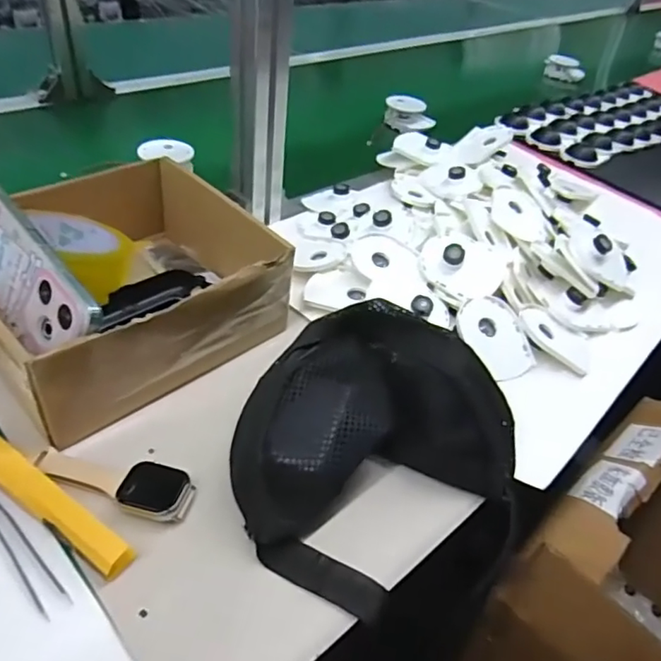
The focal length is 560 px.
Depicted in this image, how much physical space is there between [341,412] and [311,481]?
0.05 metres

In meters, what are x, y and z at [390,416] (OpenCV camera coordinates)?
(0.038, 0.055, 0.357)

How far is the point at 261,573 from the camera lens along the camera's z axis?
12.99 inches

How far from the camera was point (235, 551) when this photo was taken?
0.34 meters

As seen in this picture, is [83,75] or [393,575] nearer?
[393,575]

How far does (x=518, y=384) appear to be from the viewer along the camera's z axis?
471mm

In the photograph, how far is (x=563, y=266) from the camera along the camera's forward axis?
0.53m

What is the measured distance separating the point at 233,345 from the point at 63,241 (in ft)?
0.57

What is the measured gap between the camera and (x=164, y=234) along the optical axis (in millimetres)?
574

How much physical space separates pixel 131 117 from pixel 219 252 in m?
0.54

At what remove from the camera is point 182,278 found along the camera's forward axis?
0.48 metres

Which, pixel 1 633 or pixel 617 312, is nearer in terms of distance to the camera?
pixel 1 633

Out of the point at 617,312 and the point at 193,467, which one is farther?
the point at 617,312

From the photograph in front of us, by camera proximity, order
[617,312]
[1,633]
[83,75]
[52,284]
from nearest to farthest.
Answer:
[1,633]
[52,284]
[617,312]
[83,75]

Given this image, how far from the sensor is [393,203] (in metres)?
0.62

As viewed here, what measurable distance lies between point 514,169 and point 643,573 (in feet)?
2.54

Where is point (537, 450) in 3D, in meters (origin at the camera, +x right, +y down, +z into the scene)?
(0.155, 0.089, 0.417)

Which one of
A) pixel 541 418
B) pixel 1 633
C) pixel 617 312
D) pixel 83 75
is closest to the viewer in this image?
pixel 1 633

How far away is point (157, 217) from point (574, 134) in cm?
65.5

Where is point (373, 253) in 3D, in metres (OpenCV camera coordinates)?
(0.041, -0.072, 0.526)

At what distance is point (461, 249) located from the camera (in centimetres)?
50.9

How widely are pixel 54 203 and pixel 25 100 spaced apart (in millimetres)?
449

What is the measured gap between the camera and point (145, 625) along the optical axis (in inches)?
11.96
